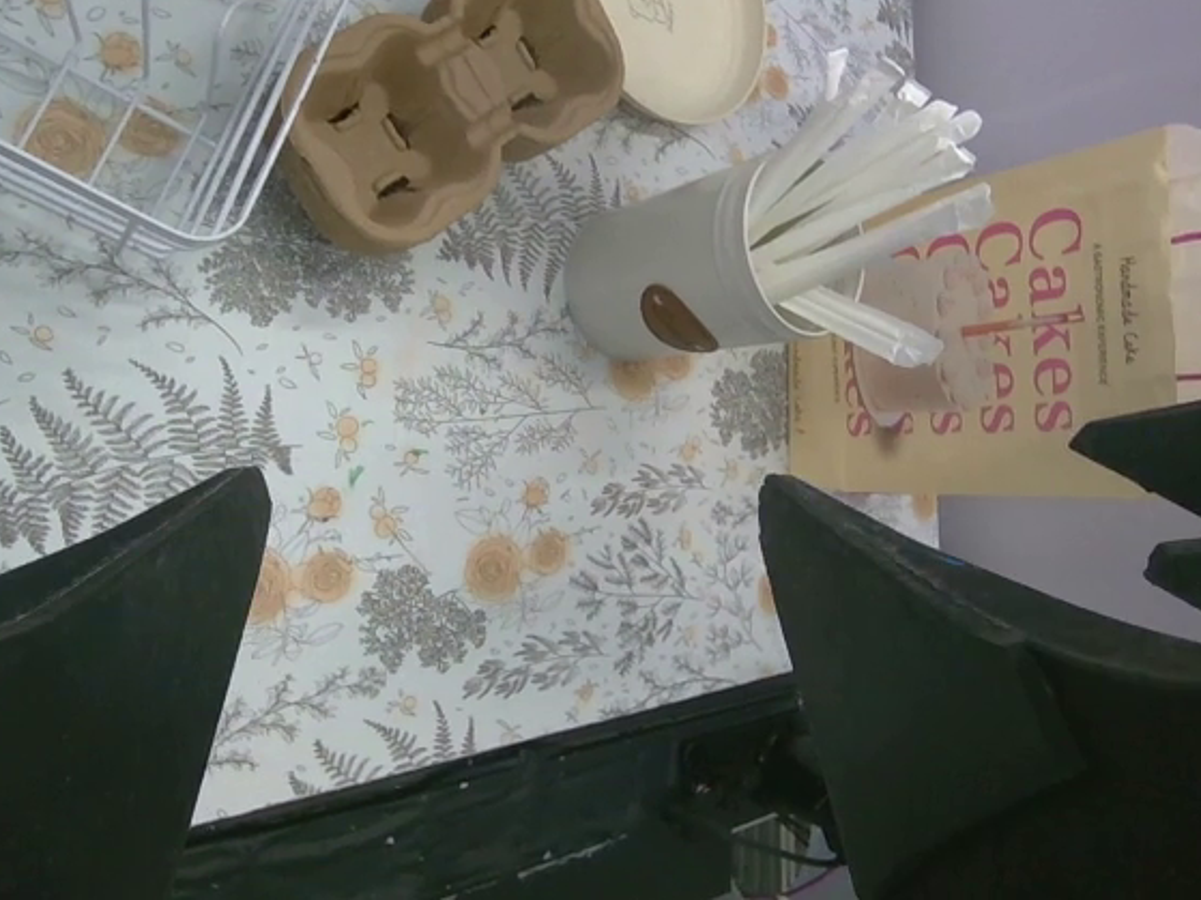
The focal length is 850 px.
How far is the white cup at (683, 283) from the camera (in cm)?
50.2
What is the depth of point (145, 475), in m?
0.411
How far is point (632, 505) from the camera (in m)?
0.581
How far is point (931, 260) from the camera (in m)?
0.575
